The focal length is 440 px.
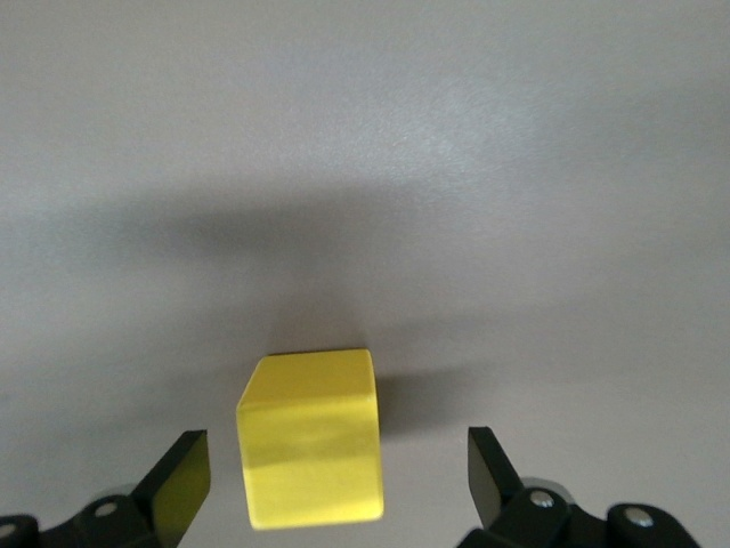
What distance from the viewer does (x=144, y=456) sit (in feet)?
0.663

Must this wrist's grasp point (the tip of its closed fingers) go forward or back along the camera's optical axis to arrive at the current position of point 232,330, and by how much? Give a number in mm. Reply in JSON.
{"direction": "forward", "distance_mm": 30}

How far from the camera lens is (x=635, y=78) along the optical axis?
0.596 ft

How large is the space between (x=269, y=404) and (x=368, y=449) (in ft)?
0.128

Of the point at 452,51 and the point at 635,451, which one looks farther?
the point at 635,451

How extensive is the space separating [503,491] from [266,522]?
0.095m

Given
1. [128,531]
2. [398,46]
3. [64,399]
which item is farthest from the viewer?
[64,399]

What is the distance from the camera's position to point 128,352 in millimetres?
193

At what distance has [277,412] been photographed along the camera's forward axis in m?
0.155

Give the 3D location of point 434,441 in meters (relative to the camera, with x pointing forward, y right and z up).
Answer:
(0.208, 0.031, -0.078)

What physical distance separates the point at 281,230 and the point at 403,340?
7.2 centimetres

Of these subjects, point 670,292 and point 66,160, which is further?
point 670,292

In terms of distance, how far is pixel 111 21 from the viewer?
16.8 centimetres

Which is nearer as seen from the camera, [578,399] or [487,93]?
[487,93]

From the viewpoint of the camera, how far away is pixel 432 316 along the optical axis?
19.7 centimetres

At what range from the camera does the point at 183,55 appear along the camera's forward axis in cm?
17.1

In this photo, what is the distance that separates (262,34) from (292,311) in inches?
4.42

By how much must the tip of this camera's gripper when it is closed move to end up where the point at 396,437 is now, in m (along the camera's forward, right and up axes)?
(0.043, 0.024, -0.016)

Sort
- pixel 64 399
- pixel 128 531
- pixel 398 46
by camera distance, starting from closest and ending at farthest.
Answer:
pixel 128 531
pixel 398 46
pixel 64 399

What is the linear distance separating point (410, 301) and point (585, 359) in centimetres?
8.8

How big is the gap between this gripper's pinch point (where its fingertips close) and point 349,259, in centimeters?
7.2

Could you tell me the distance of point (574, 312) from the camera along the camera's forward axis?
20.0 centimetres

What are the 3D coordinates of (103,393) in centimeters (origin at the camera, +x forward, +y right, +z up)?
(19.6, -11.8, -5.2)

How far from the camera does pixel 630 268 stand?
0.647ft

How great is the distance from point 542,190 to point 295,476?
0.497 feet

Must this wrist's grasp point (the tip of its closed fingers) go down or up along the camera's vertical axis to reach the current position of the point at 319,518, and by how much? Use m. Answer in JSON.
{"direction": "down", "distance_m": 0.031}

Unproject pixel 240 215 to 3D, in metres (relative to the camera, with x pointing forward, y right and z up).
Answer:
(0.184, -0.053, 0.025)
